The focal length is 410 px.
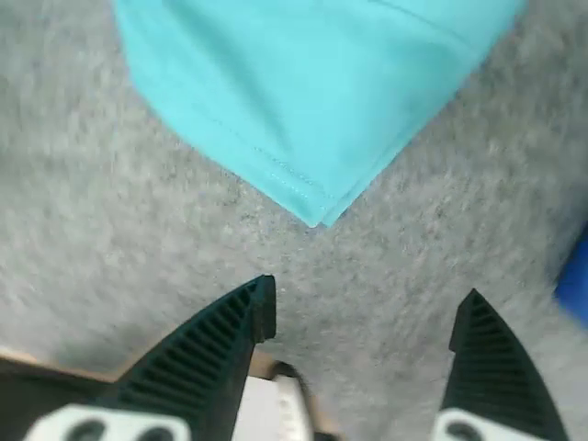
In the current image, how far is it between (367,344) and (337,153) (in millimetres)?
115

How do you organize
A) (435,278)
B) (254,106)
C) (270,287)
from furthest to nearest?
1. (435,278)
2. (254,106)
3. (270,287)

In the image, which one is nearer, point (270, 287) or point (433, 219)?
point (270, 287)

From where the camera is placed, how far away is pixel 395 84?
18.0cm

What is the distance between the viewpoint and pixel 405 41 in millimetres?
173

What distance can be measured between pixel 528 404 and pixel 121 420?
75 mm

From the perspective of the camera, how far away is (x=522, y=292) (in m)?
0.223

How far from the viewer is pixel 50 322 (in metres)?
0.237

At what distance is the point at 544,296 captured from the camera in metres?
0.224

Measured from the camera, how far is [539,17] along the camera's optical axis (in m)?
0.167

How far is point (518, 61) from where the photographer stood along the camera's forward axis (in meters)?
0.174

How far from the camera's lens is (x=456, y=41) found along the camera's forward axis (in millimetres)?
172

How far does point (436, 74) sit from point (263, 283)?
11.9 centimetres

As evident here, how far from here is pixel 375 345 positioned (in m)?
0.240

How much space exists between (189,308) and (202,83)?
121mm

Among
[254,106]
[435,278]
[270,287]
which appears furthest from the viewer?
[435,278]

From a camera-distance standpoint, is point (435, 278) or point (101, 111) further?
point (435, 278)

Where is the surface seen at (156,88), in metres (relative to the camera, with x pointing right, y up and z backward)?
(-0.064, 0.058, -0.182)

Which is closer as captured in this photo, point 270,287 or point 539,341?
point 270,287

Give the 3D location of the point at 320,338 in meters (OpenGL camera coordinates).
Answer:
(0.010, -0.067, -0.237)

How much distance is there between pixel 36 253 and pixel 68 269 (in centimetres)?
1.8

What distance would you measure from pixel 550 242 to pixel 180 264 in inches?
7.49

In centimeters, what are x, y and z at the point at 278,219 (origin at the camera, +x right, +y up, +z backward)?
(-1.2, 0.1, -20.7)
